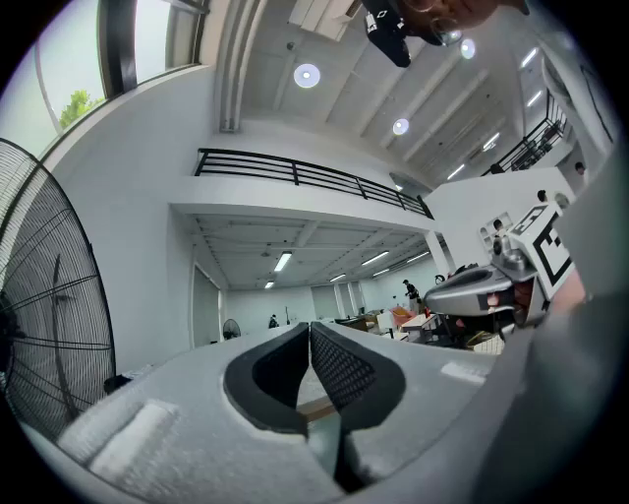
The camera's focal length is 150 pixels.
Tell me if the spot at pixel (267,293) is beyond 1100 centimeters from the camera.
no
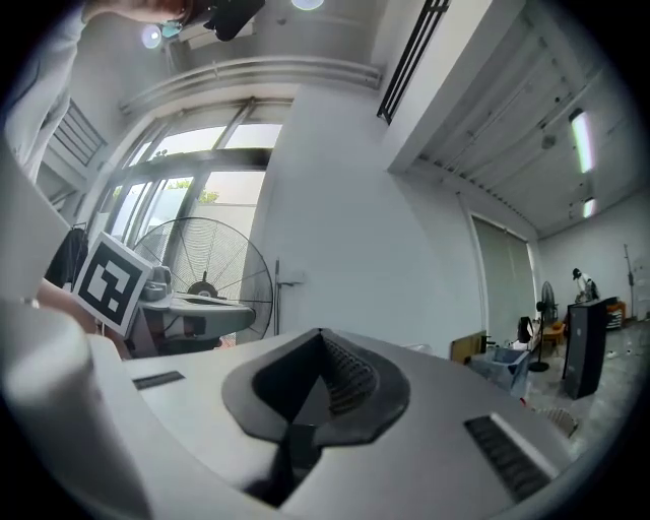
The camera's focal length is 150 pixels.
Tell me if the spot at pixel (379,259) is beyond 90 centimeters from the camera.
yes
